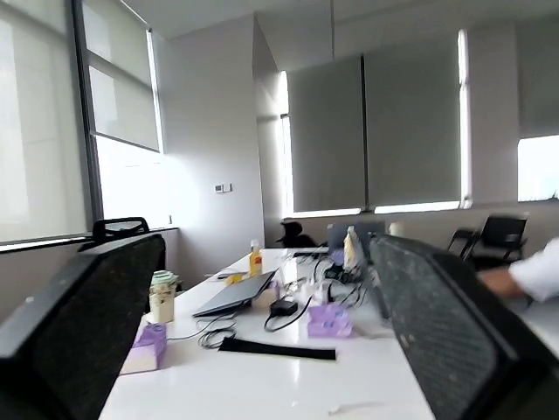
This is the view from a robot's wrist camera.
Determine the physical width of the purple tissue pack at 328,321. Give it in metres. Number only. 0.104
Along the viewing direction, how far away is the purple tissue pack at 328,321, in metres? Number only. 0.702
